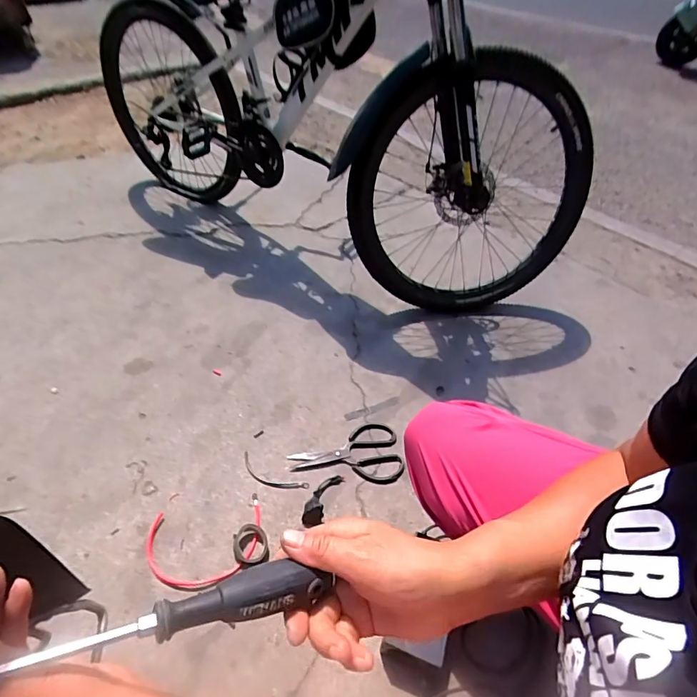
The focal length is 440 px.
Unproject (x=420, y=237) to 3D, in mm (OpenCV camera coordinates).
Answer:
(175, -267, 1066)

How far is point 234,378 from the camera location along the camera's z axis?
98.4 cm

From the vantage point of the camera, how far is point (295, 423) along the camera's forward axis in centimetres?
89.7

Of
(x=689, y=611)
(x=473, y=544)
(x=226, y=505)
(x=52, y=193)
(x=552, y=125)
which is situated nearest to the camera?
(x=689, y=611)

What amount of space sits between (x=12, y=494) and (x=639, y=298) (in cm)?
154.8

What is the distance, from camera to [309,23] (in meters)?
0.969

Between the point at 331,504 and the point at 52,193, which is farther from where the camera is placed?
the point at 52,193

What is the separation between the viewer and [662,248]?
1.553m

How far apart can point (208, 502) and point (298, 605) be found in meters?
0.546

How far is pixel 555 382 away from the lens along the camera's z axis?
1016 millimetres

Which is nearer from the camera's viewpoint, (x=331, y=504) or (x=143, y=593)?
(x=143, y=593)

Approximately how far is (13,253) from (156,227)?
38.8cm

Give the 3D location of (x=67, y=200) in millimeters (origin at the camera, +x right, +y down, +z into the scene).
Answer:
(-882, -465, 1389)

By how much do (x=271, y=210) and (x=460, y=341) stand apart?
0.822 meters

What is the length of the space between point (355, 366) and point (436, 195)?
18.07 inches

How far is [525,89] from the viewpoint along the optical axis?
95.6cm

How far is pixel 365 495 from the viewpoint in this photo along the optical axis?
0.795 m

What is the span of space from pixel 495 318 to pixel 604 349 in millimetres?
272

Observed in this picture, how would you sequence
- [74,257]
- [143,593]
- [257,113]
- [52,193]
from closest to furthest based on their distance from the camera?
[143,593]
[257,113]
[74,257]
[52,193]

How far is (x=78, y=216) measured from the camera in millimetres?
1351

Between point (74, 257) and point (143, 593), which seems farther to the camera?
point (74, 257)

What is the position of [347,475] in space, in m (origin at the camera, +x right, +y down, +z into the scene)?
(-0.002, 0.236, 0.822)

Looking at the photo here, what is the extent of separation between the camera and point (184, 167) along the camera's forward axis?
144.5 centimetres
